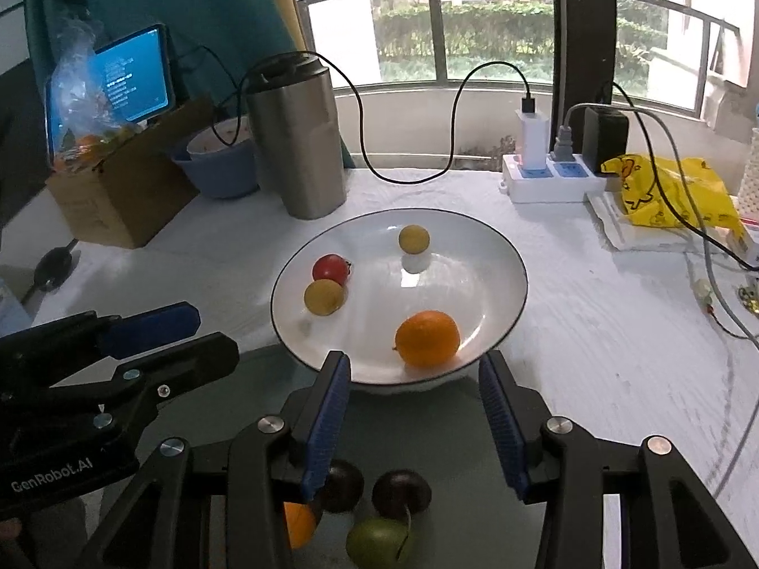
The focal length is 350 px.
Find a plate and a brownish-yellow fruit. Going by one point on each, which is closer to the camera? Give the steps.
Plate: at (470, 274), depth: about 26.6 cm
Brownish-yellow fruit: at (323, 297), depth: about 23.5 cm
Depths: 23.5 < 26.6
Closer: brownish-yellow fruit
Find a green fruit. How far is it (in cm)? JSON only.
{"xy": [379, 544], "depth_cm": 11.0}
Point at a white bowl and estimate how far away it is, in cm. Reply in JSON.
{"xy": [204, 142], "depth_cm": 39.5}
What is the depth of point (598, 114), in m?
0.291
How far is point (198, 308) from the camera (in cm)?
27.2
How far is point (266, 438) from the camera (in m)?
0.071
